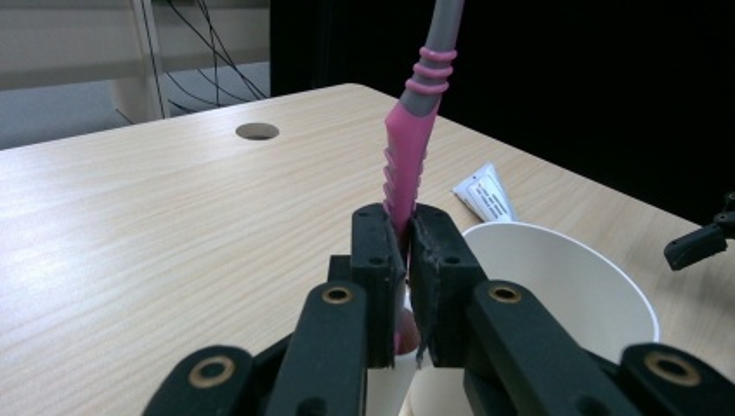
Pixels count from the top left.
The range from the camera to pixel [377, 385] is 10 centimeters.
Pixel [507, 259] appears at a camera distance of 18 centimeters.
Comparing pixel [132, 172] with pixel [193, 118], the nearer to the camera is pixel [132, 172].
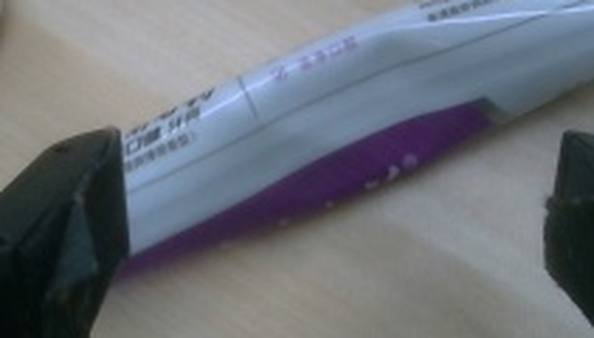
The range from the camera to pixel [249, 136] is 14 centimeters.
Pixel [57, 336] appears at a camera distance of 7 centimeters.
Comparing pixel [122, 60] with pixel [229, 218], the nearer to the camera is pixel [229, 218].
